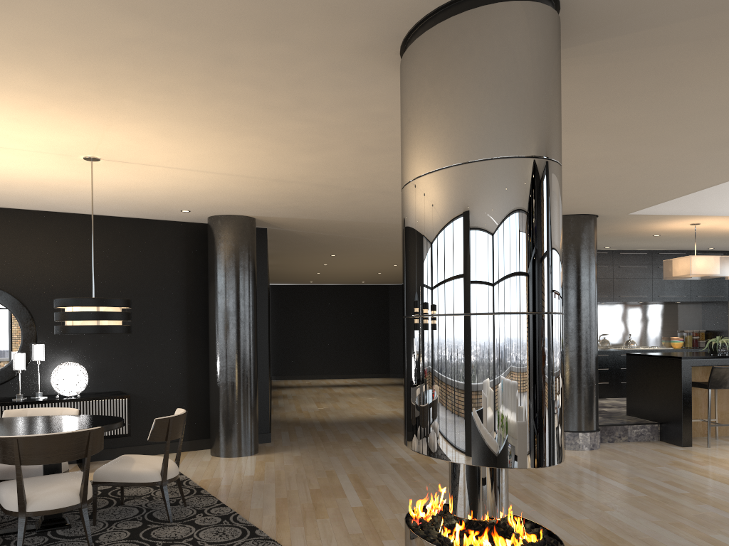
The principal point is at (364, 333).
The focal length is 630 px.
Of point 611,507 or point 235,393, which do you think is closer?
point 611,507

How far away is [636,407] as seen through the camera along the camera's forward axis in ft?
27.3

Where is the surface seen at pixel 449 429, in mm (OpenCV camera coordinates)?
(342, 389, 2529)

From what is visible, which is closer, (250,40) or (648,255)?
(250,40)

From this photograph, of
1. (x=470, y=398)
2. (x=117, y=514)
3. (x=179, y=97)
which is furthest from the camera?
(x=117, y=514)

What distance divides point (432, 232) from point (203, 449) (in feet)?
18.8

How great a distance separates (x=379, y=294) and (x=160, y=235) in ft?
37.4

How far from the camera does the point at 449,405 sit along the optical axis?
2526 millimetres

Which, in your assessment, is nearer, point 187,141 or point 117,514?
point 187,141

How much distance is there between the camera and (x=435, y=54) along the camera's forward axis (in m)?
2.57

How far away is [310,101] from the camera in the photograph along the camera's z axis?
11.8 feet

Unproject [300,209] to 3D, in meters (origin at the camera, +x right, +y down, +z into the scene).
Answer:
(-0.70, -1.34, 6.79)

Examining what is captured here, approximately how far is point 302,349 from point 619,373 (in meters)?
9.60

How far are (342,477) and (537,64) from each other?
14.7 feet

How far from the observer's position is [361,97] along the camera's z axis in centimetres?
353

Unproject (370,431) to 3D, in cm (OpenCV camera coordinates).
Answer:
(8, 138, 881)

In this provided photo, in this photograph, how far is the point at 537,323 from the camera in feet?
7.85

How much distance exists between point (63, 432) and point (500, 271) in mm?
2988

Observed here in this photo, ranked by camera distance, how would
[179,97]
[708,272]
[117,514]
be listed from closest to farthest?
[179,97], [117,514], [708,272]

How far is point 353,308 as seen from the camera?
59.9 feet

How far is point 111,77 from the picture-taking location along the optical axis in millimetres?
3214

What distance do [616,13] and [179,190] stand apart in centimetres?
425

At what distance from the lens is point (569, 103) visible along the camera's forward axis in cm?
366
